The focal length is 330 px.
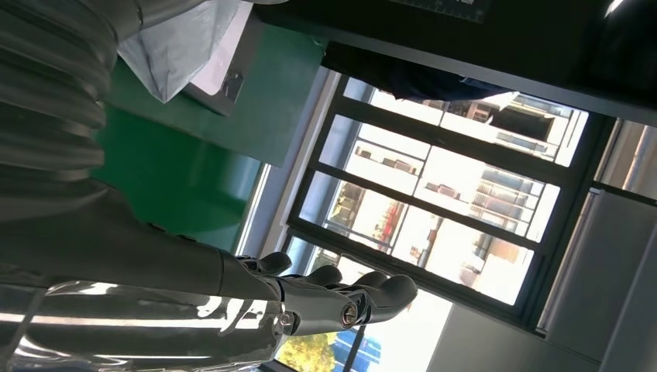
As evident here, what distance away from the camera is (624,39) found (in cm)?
31.4

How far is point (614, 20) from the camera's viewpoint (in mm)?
319

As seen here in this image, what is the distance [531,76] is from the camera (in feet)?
1.099

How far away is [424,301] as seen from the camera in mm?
1957

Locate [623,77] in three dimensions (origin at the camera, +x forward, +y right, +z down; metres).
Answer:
(0.312, 0.280, -0.106)

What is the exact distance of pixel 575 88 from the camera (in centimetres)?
32.3

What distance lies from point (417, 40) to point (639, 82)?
0.211 m

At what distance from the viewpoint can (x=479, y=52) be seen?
35.2 centimetres

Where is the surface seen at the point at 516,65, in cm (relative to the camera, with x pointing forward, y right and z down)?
(34.0, 19.4, -12.8)

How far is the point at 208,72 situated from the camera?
0.393 metres

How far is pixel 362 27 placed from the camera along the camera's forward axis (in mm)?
387

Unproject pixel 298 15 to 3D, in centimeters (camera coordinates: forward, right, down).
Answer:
(40.7, -3.5, -21.5)

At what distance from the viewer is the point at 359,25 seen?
387 millimetres

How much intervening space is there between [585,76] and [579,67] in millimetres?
11
